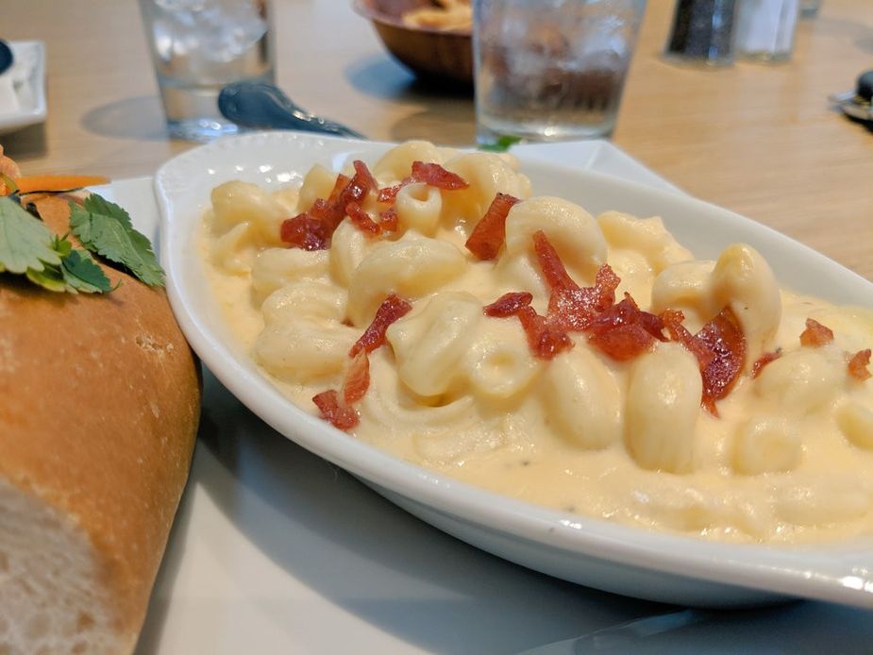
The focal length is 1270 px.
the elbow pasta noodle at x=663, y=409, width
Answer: Roughly 1.5 centimetres.
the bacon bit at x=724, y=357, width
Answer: Roughly 1.2 centimetres.
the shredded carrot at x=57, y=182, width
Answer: Roughly 0.4 centimetres.
